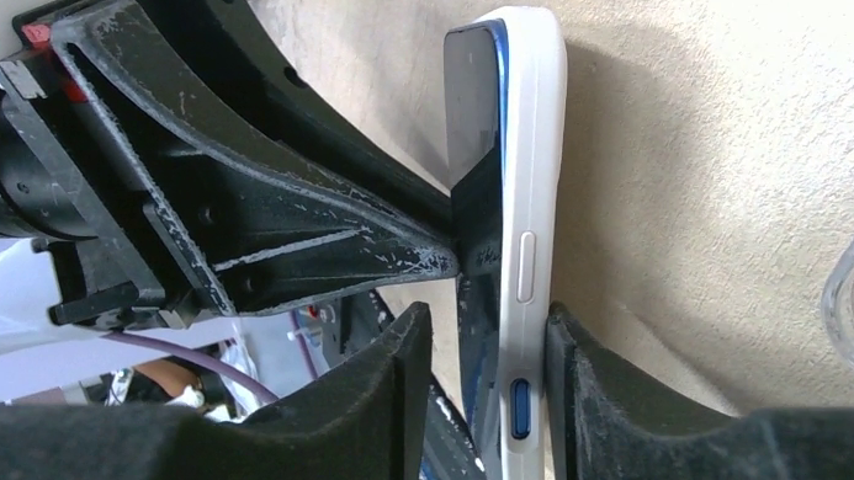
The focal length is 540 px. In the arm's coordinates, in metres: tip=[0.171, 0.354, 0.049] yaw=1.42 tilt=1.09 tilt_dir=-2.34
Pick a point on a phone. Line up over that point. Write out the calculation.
Phone: at (505, 52)
Going straight down, the gripper lands at: (584, 283)
Gap right in the picture ≈ 0.011 m, ignoring height (the point only appears left of the landing spot because of the viewpoint)
Gap up in the picture ≈ 0.068 m
Picture right, in the arm's axes = (cos(yaw), sin(yaw)) = (cos(1.42), sin(1.42)) = (0.150, 0.989)
Picture up, in the arm's axes = (-sin(yaw), cos(yaw)) = (-0.989, 0.150)
Move = gap right * picture right + gap up * picture up = 0.011 * (0.150, 0.989) + 0.068 * (-0.989, 0.150) = (-0.066, 0.021) m
New position = tip + move = (0.171, 0.354) + (-0.066, 0.021) = (0.105, 0.375) m
Distance to move = sqrt((-0.066)^2 + 0.021^2) = 0.069 m
Already lined up (within 0.02 m)? 0.069 >= 0.02, so no
